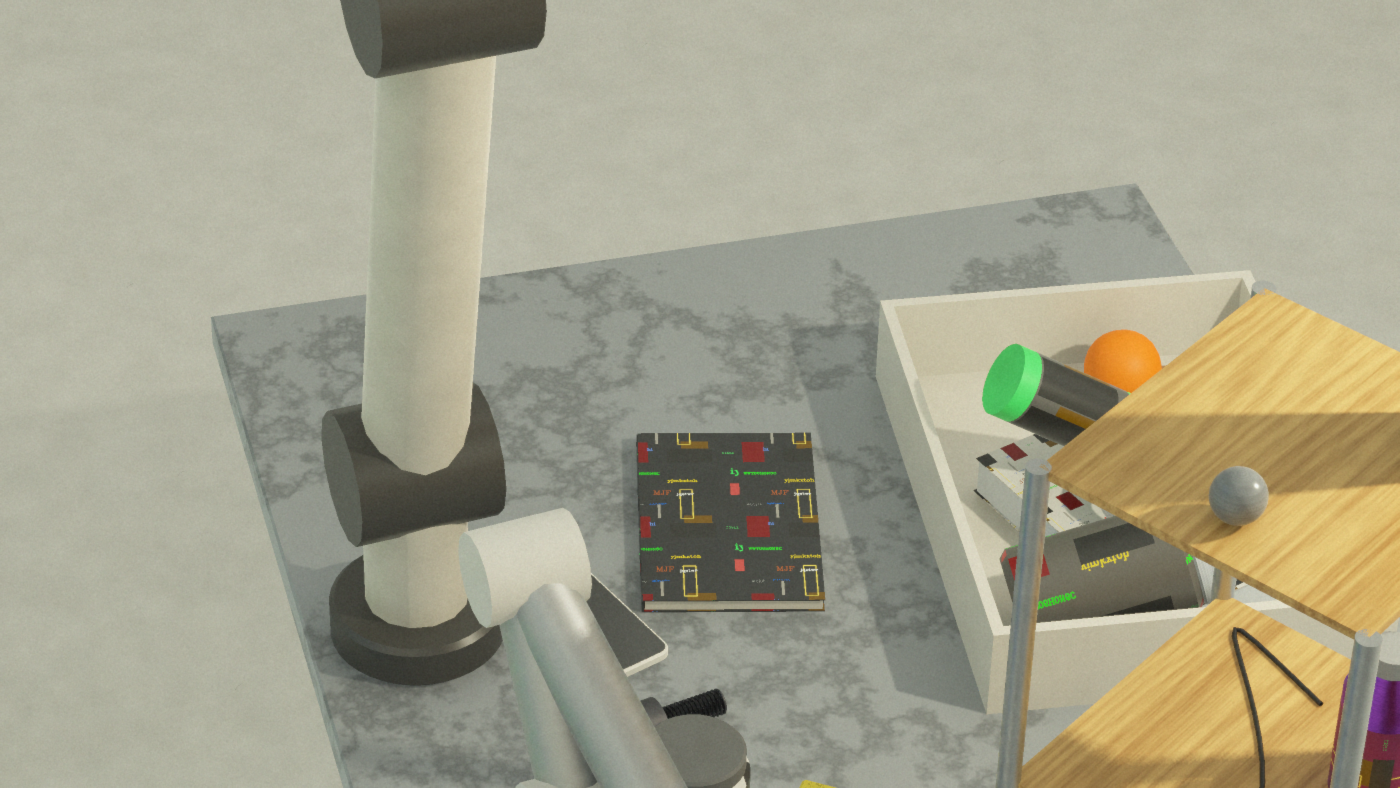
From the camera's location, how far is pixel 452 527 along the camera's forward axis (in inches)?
109.23

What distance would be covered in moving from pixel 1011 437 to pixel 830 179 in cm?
167.9

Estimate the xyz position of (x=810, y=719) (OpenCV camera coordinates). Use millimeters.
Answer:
(79, 232, 2800)

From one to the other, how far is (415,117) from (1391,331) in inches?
88.48

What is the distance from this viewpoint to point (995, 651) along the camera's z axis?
2772mm

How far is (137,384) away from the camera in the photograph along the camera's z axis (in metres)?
4.36

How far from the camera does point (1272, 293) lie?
2380 millimetres

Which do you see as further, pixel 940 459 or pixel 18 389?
pixel 18 389

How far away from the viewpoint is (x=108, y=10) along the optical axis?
4969 millimetres

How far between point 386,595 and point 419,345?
0.26 meters

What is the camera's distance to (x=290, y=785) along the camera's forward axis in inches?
152.01

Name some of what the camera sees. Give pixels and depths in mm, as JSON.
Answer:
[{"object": "book", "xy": [728, 523], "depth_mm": 2952}]

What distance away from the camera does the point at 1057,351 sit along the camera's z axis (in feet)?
10.24

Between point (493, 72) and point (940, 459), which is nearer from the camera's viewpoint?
point (493, 72)

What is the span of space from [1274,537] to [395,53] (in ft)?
2.02

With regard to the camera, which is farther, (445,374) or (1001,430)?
(1001,430)

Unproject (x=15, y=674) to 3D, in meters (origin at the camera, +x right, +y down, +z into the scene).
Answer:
(-0.695, 0.285, 3.980)

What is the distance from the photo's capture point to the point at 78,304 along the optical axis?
4477 mm
